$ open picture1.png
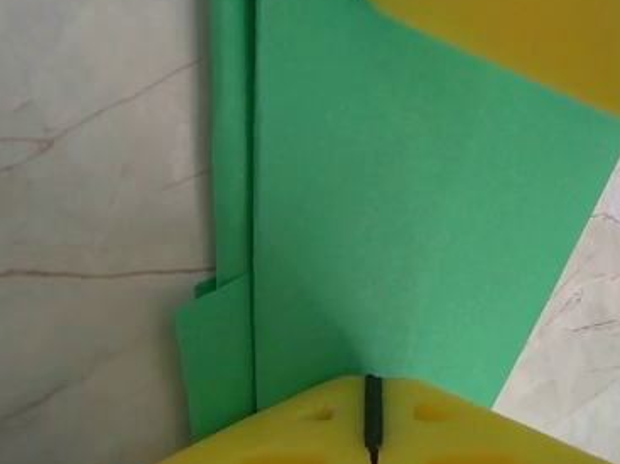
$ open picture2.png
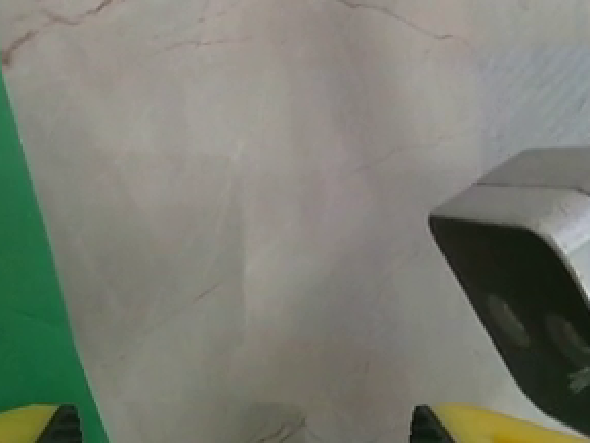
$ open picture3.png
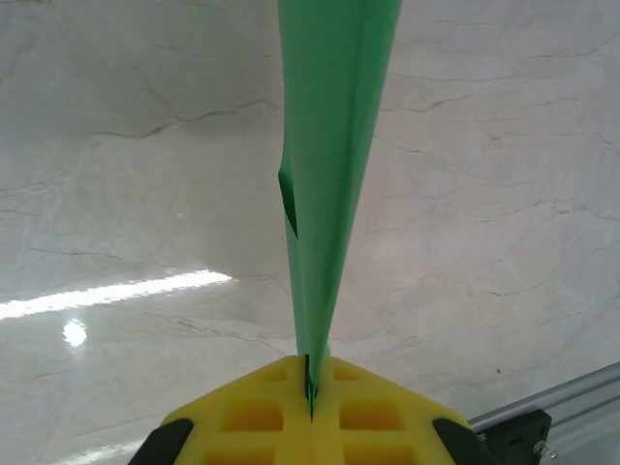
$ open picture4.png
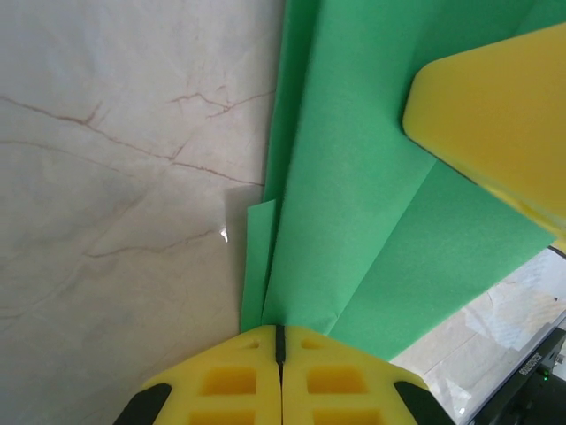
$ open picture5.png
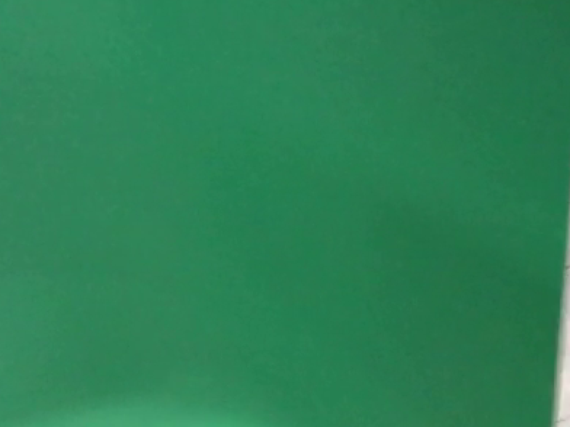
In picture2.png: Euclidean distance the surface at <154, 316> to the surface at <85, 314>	0.5in.
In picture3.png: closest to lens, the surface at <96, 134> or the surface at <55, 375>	The surface at <96, 134>.
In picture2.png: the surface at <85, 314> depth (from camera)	4.3in.
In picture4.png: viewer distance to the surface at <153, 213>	2.5in.
